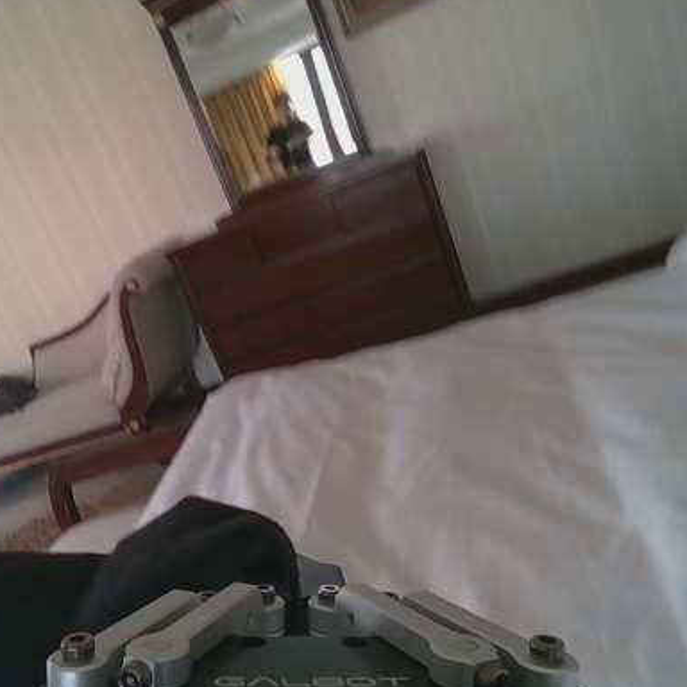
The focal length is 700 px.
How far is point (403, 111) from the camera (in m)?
3.063
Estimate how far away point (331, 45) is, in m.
2.972
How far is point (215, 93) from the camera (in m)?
3.152
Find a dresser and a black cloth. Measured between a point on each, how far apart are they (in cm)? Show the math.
Dresser: at (330, 265), depth: about 293.3 cm
Black cloth: at (287, 136), depth: about 317.4 cm
Difference across the image: about 66.1 cm
Depth difference = 317.4 - 293.3 = 24.1 cm
Total distance = sqrt(difference across the image^2 + depth difference^2) = sqrt(66.1^2 + 24.1^2) = 70.4 cm
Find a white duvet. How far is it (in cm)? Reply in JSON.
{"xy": [596, 467], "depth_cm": 81.8}
